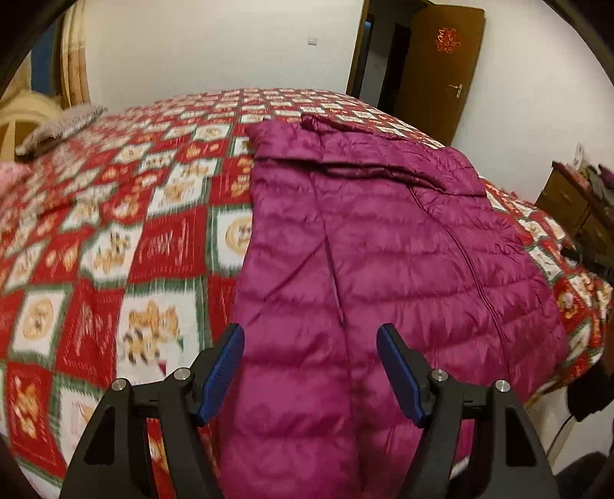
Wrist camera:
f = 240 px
Operator: Please tell me the depth of the surface at <322, 207> as seen from the camera. Roughly is fine.
Robot: approx. 0.23m
Operator: Now find how far the surface at <422, 185> is from the surface at <407, 278>. Roughly is fine.
Robot: approx. 0.19m
Operator: is the surface at <329, 152> further away than 0.1m from cam
Robot: yes
